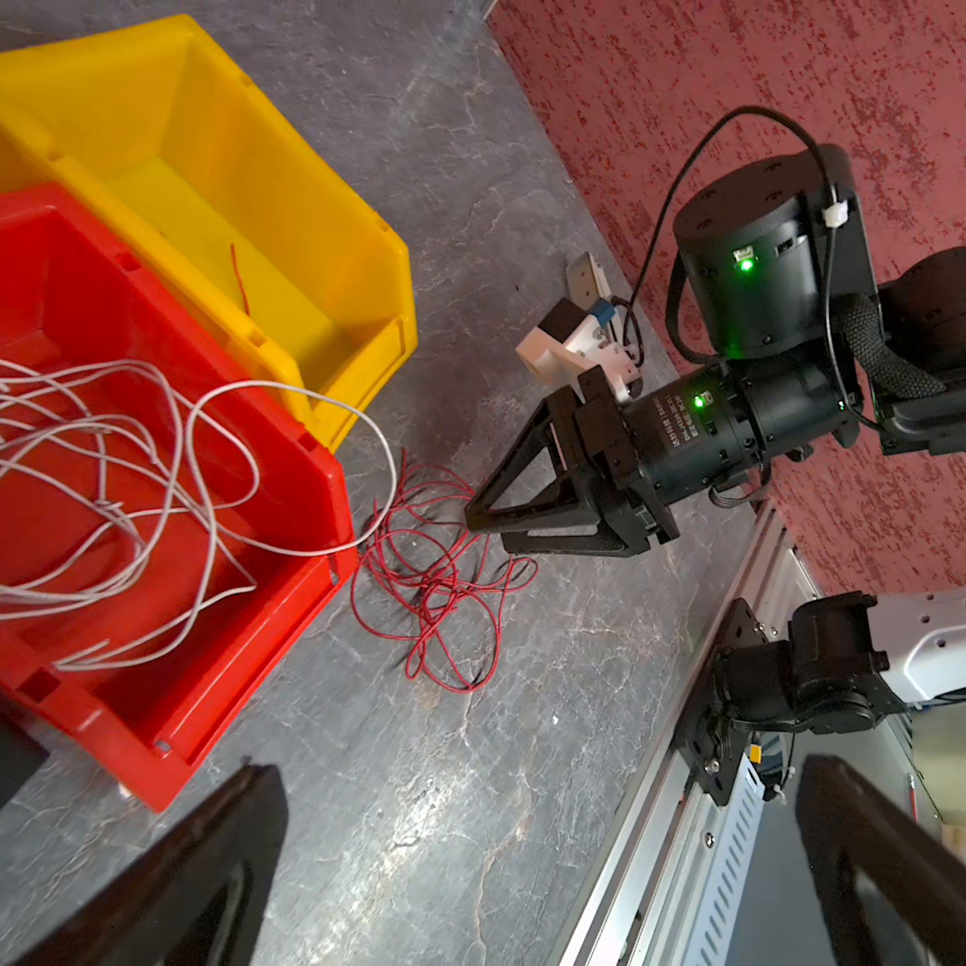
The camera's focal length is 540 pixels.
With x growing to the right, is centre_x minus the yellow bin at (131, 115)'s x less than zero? no
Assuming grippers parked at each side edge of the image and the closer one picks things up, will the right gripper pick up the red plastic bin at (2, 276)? no
